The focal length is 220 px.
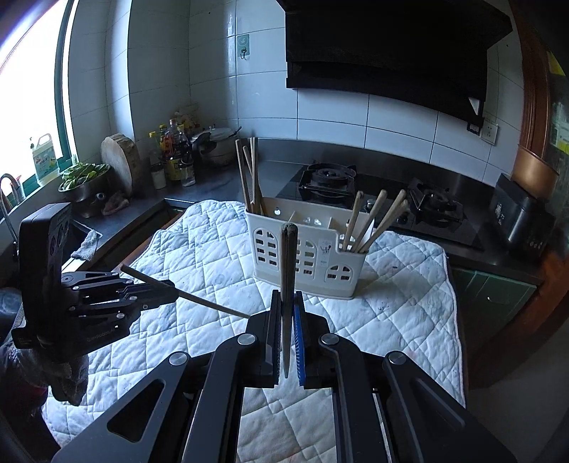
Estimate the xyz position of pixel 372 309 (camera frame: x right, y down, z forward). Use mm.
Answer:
(156, 117, 351)

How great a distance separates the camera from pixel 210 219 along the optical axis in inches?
23.30

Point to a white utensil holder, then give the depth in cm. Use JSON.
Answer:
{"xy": [306, 256], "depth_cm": 33.7}

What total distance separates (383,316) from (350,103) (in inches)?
35.29

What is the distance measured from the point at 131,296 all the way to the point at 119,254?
630 mm

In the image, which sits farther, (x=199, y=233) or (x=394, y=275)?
(x=199, y=233)

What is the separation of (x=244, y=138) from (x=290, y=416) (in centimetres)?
116.3

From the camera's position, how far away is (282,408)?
0.227m

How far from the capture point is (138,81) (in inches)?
25.62

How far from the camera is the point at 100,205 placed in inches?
28.23

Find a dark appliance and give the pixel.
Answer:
(519,214)

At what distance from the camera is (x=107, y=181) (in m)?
0.730

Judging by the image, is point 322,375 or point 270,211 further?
point 270,211

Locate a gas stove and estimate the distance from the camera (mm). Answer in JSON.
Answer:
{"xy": [327, 182], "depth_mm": 755}

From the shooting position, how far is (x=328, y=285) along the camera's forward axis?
1.188 ft

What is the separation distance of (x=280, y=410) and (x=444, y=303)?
353 millimetres

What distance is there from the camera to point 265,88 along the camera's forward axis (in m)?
0.883

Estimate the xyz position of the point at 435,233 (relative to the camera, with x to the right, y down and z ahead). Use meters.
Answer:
(0.479, -0.028, 0.570)

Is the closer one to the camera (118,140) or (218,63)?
(118,140)

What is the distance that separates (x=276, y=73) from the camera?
0.819 meters
